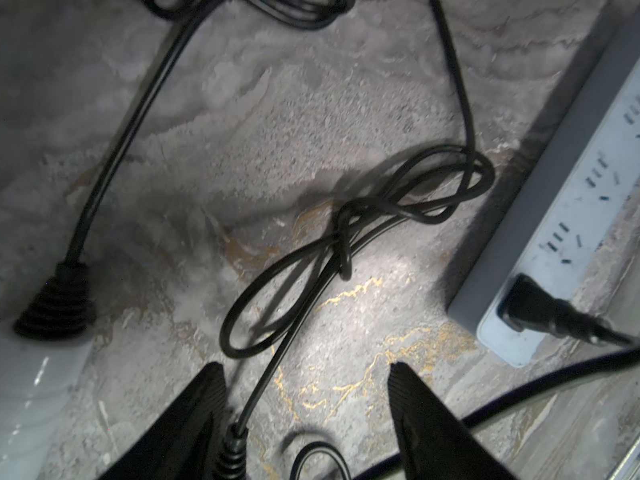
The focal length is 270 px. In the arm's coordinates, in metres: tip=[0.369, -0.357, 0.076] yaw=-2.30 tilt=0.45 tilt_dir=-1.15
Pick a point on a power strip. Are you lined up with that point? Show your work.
Power strip: pixel (575, 192)
Spot straight below the gripper: (289, 316)
Offset right in the image ≈ 0.159 m
Offset up in the image ≈ 0.063 m
Image right, in the arm's axes = (cos(yaw), sin(yaw)) = (cos(-2.30), sin(-2.30)) = (-0.666, -0.746)
Image up, in the arm's axes = (-sin(yaw), cos(yaw)) = (0.746, -0.666)
Move = offset right * image right + offset up * image up = 0.159 * (-0.666, -0.746) + 0.063 * (0.746, -0.666) = (-0.059, -0.161) m
New position = tip + move = (0.369, -0.357) + (-0.059, -0.161) = (0.310, -0.518) m
Distance to move = sqrt((-0.059)^2 + (-0.161)^2) = 0.171 m
Lined up (within 0.02 m)? 0.171 >= 0.02, so no
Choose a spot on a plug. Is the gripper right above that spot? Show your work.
Plug: pixel (529, 309)
Spot straight below the gripper: (289, 316)
Offset right in the image ≈ 0.120 m
Offset up in the image ≈ 0.007 m
Image right, in the arm's axes = (cos(yaw), sin(yaw)) = (cos(-2.30), sin(-2.30)) = (-0.666, -0.746)
Image up, in the arm's axes = (-sin(yaw), cos(yaw)) = (0.746, -0.666)
Move = offset right * image right + offset up * image up = 0.120 * (-0.666, -0.746) + 0.007 * (0.746, -0.666) = (-0.075, -0.094) m
New position = tip + move = (0.369, -0.357) + (-0.075, -0.094) = (0.294, -0.451) m
Distance to move = sqrt((-0.075)^2 + (-0.094)^2) = 0.120 m
Lined up (within 0.02 m)? 0.120 >= 0.02, so no
